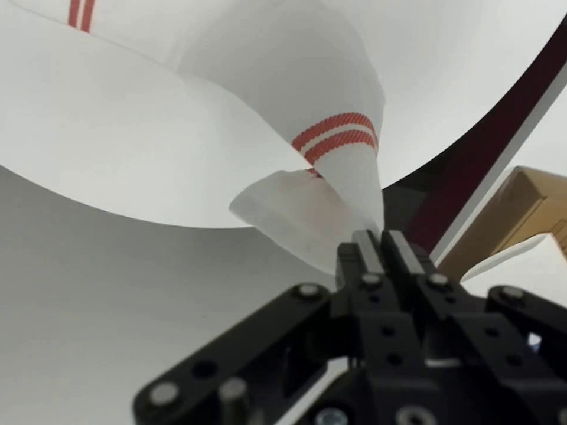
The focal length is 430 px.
Tell me the distance from the viewpoint to pixel [151, 172]. I need it in centimeters. -> 66.6
Can you see whether pixel [118, 154] or pixel [170, 353] is farther from the camera? -> pixel [170, 353]
What depth does the camera see pixel [12, 281] at? I need it in centimeters. -> 82.9
Is pixel [136, 134] in excess of 140 centimetres from the lens? Write 1 for yes and 0 for no. -> 0
How far would I have to move to get from pixel [151, 172] to pixel [562, 396] in a straight line? I need it in centimeters. -> 64.8
